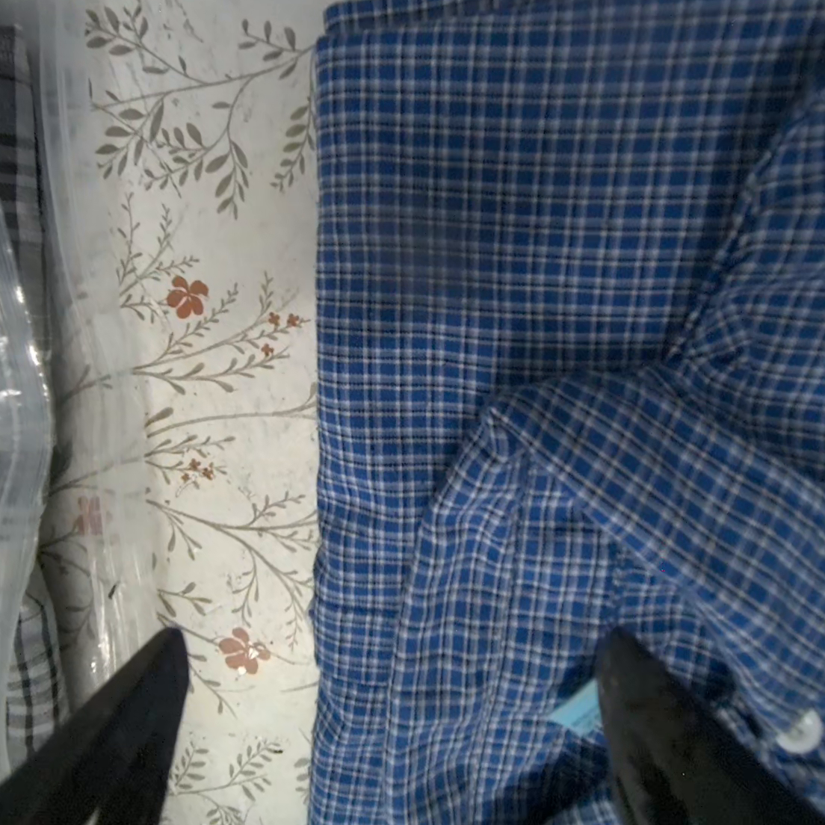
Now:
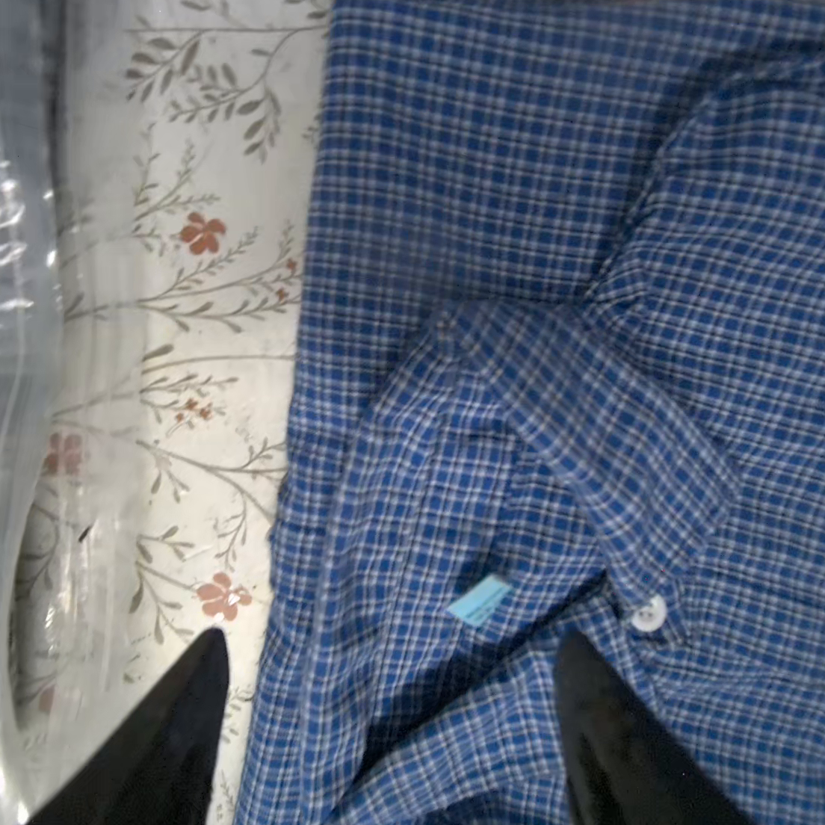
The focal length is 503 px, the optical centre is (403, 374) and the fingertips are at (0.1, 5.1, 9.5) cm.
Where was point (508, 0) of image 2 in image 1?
[516, 1]
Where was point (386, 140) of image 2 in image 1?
[388, 189]
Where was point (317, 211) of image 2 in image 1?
[323, 273]
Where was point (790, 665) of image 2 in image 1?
out of view
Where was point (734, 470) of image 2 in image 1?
out of view
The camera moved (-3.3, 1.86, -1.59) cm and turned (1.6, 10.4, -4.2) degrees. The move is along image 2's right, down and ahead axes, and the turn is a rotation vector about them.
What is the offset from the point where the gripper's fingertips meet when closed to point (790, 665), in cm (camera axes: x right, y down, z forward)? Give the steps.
Same point in image 1: out of view, so can't triangulate
Depth ≈ 16.9 cm
Right of the camera ≈ 13.1 cm
Down from the camera ≈ 9.1 cm
Offset = (right, down, depth) − fingertips = (13.1, 9.1, 16.9) − (0.1, 5.1, 9.5) = (13.0, 4.0, 7.4) cm
Is that point where the fingertips would close? no
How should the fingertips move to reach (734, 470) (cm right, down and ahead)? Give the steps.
Same point in image 1: out of view, so can't triangulate
Depth ≈ 15.9 cm
Right of the camera ≈ 10.5 cm
Down from the camera ≈ 2.8 cm
Offset = (right, down, depth) − fingertips = (10.5, 2.8, 15.9) − (0.1, 5.1, 9.5) = (10.4, -2.3, 6.4) cm
Is that point where the fingertips would close? no
